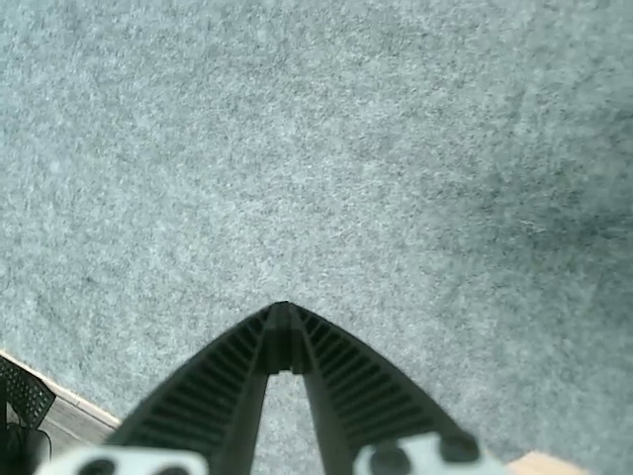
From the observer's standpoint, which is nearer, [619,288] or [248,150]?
[619,288]

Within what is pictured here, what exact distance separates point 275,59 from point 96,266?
0.568 feet

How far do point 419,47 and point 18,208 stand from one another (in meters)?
0.286

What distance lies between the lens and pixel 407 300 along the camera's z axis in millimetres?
222

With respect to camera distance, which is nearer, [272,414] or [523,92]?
[523,92]

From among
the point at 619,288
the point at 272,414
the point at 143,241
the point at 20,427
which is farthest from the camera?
the point at 20,427

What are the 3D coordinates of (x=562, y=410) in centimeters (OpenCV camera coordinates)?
(10.9, 7.6, 19.8)

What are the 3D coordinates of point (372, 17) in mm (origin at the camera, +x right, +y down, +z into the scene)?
(29, -112, 227)

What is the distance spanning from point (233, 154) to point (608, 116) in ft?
0.605

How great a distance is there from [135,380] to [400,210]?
0.194 m

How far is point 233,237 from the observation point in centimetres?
25.6

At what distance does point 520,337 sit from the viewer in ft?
0.673

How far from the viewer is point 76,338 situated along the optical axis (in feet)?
0.972

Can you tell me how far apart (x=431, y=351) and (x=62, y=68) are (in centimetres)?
29.3

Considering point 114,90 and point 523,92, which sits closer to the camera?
point 523,92

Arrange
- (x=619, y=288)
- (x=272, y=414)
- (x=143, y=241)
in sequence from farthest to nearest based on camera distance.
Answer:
1. (x=143, y=241)
2. (x=272, y=414)
3. (x=619, y=288)

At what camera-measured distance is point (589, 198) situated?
19.5 cm

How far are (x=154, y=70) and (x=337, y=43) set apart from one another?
0.383 feet

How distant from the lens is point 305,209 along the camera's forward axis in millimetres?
241

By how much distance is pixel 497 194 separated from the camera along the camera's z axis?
0.683ft

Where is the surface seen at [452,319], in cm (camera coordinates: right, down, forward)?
(6.6, 3.9, 21.6)

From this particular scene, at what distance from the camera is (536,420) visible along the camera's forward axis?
0.660ft

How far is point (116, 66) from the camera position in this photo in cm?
28.4
